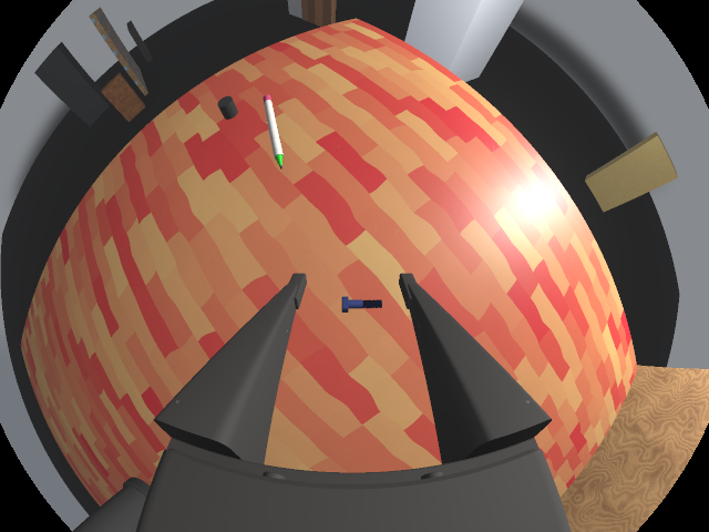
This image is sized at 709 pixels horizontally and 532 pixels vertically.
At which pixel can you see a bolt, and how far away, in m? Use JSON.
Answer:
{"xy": [359, 304], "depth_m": 0.206}

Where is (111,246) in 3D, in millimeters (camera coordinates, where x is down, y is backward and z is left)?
(-26, -203, 324)

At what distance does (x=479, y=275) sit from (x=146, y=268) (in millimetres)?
369

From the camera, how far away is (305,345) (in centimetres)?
20.6

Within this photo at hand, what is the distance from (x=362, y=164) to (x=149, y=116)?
209.5 centimetres

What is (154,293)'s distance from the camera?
0.660 feet

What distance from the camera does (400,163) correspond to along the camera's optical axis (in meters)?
0.244

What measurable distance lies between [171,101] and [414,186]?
2076 millimetres

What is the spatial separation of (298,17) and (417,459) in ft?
9.668

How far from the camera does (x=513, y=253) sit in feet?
0.777

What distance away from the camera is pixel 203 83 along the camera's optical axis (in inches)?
10.00

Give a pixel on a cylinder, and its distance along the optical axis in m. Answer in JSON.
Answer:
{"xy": [227, 108], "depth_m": 0.223}

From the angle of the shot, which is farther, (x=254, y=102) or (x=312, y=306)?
(x=254, y=102)

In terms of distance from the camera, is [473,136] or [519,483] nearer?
[519,483]

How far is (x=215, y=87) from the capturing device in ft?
0.830

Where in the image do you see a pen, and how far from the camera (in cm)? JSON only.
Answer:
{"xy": [273, 131], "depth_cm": 23.0}

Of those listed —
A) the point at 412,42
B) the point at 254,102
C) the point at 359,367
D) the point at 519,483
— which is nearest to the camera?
the point at 519,483

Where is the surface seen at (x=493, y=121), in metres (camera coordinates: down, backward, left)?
(-0.215, -0.272, -0.207)

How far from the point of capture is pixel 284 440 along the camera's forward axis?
18.8 centimetres

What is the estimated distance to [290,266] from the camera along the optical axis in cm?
21.7
